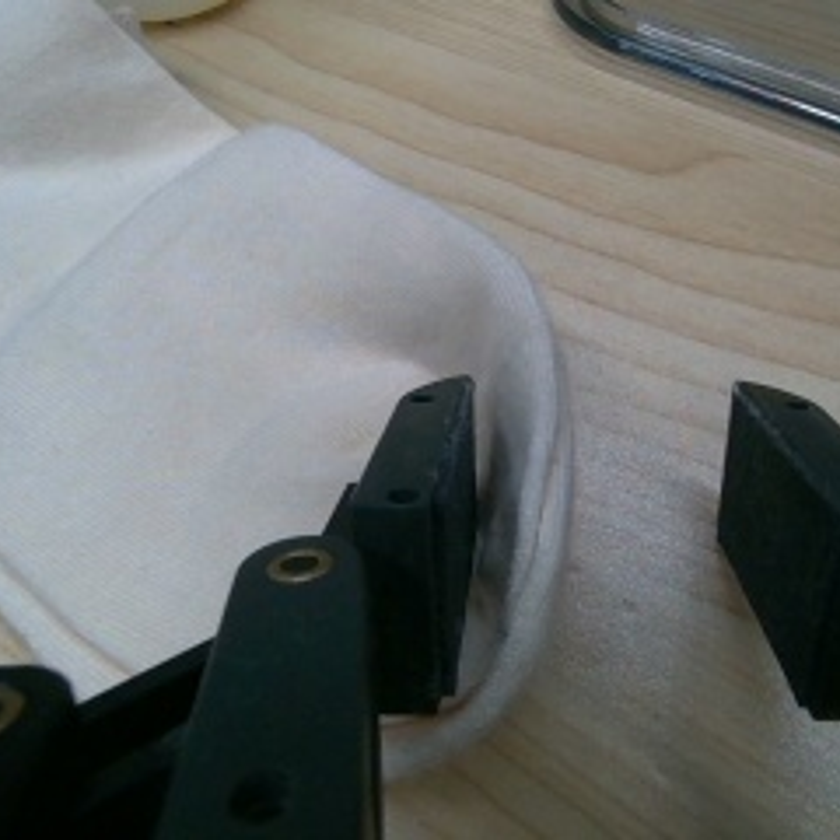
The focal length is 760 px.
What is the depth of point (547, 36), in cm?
17.1
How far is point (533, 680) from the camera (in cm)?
9.9
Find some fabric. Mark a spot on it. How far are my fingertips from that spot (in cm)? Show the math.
Where the fingertips would meet: pixel (597, 463), depth ≈ 11.2 cm
Fabric: pixel (134, 306), depth ≈ 11.0 cm
Ahead = object depth − fingertip depth = 11.0 − 11.2 = -0.2 cm
Right of the fingertips ≈ -6.7 cm
Down from the fingertips ≈ -2.3 cm
Distance = √(ahead² + right² + down²) = √((-0.2)² + (-6.7)² + (-2.3)²) = 7.1 cm
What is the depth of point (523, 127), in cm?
15.5
